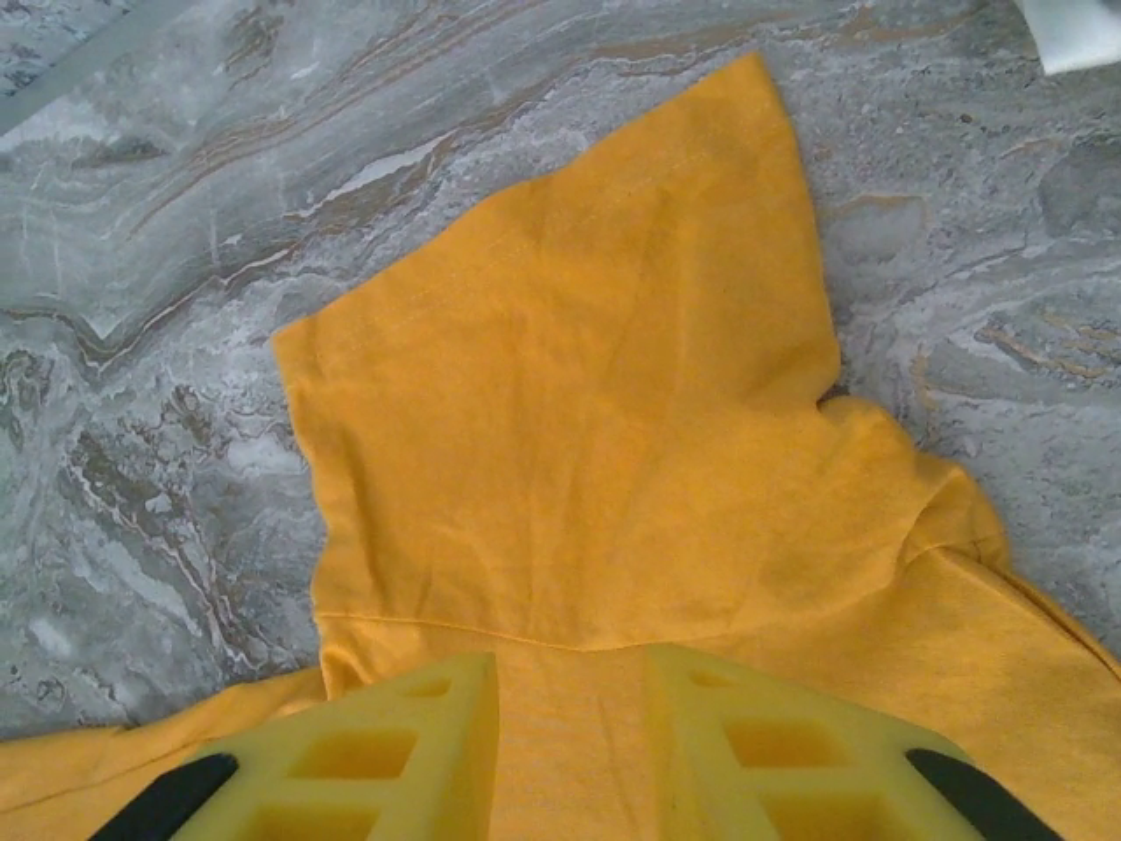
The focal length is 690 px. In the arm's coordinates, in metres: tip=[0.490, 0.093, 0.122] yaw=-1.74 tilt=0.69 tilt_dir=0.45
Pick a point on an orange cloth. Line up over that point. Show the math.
Orange cloth: pixel (578, 454)
Where the gripper would land: (730, 584)
Gap right in the image ≈ -0.044 m
Gap up in the image ≈ 0.036 m
Image right, in the arm's axes = (cos(yaw), sin(yaw)) = (cos(-1.74), sin(-1.74)) = (-0.168, -0.986)
Image up, in the arm's axes = (-sin(yaw), cos(yaw)) = (0.986, -0.168)
Move = gap right × image right + gap up × image up = -0.044 × (-0.168, -0.986) + 0.036 × (0.986, -0.168) = (0.043, 0.037) m
Goal = tip + move = (0.490, 0.093) + (0.043, 0.037) = (0.533, 0.130) m
Distance to move = √(0.043² + 0.037²) = 0.057 m
Lined up before the move (within 0.02 m)? 0.057 ≥ 0.02, so no
